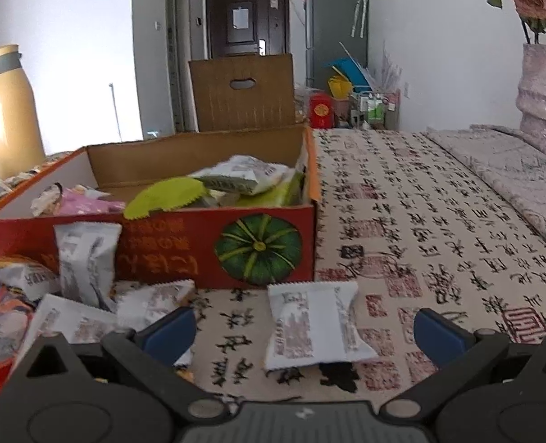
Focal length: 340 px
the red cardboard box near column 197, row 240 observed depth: 22 centimeters
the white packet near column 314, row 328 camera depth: 19 centimeters
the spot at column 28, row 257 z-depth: 24 centimeters
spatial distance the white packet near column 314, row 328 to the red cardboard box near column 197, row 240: 10 centimeters
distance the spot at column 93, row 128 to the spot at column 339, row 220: 305 centimeters
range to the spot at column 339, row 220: 33 centimeters
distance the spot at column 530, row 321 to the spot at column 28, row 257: 41 centimeters
